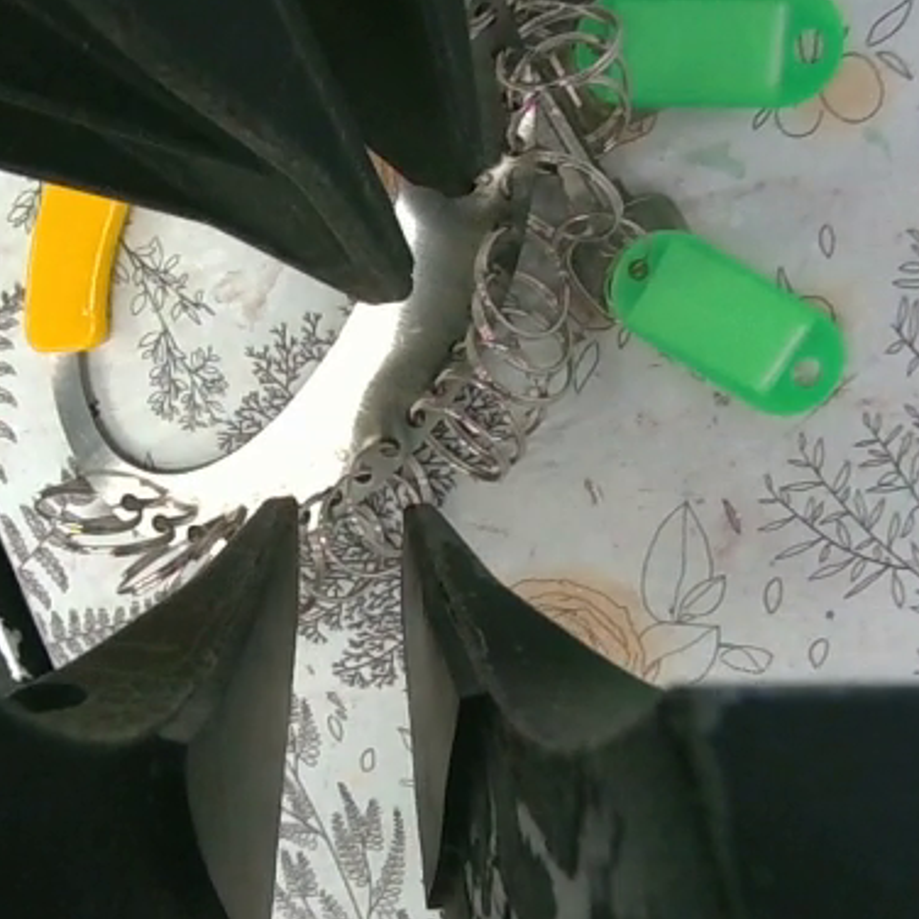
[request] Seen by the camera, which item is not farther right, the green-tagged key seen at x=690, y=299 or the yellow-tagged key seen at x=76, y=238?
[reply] The yellow-tagged key
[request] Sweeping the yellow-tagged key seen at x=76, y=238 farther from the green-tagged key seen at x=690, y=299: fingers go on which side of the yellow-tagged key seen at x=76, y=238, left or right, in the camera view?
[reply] Right
